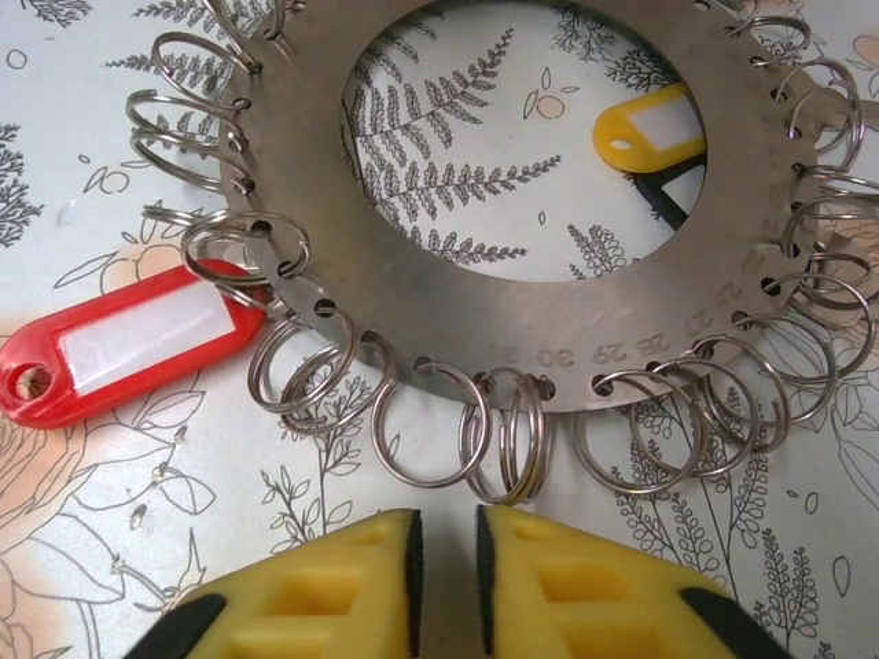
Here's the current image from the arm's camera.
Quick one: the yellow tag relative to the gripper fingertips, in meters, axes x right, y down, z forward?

(0.050, -0.084, 0.039)

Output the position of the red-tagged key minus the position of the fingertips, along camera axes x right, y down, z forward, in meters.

(-0.066, -0.031, 0.009)

